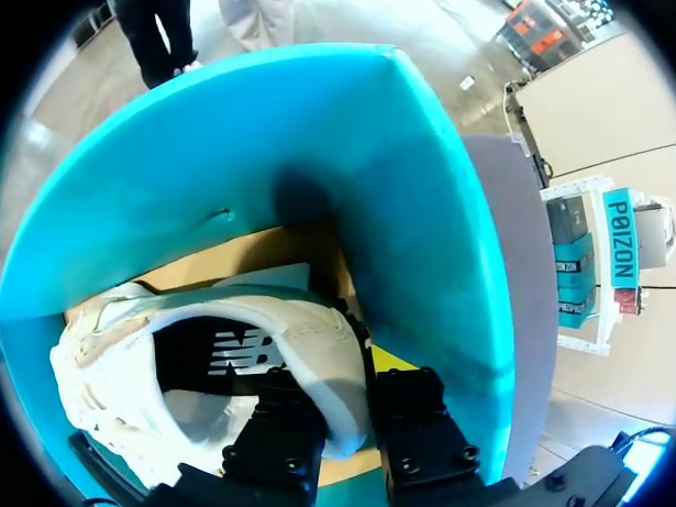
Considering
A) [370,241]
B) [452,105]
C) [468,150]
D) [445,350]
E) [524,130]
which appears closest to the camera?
[445,350]

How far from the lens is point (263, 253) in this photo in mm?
165

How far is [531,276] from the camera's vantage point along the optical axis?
0.745ft

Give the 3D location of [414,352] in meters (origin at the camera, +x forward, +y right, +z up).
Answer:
(0.100, 0.037, -0.048)

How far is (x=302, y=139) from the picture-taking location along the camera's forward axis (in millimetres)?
75

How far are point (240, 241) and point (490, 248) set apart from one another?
0.16 m

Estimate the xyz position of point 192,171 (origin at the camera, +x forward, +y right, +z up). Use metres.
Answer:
(0.067, -0.052, 0.030)

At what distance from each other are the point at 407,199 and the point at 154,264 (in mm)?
179

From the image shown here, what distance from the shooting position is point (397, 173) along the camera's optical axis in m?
0.07

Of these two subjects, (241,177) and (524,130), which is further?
(524,130)

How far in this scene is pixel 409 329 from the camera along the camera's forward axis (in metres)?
0.10

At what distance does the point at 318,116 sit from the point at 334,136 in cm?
1.5

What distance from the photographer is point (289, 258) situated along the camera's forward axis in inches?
6.64

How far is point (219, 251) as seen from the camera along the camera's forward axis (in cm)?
15.9

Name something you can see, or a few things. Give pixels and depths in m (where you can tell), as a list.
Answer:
- shoe (151, 377)
- box wall (316, 157): 0.090 m

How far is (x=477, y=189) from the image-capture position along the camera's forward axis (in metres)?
0.04

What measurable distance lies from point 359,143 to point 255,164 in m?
0.04

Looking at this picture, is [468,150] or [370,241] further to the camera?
[468,150]
